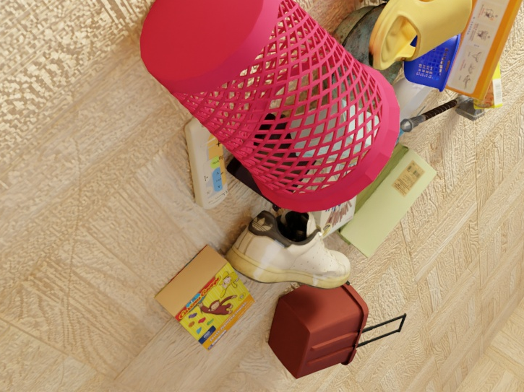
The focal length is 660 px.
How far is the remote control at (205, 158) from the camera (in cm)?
73.5
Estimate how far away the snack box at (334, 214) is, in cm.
99.2
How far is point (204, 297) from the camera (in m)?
0.830
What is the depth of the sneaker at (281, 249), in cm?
93.1
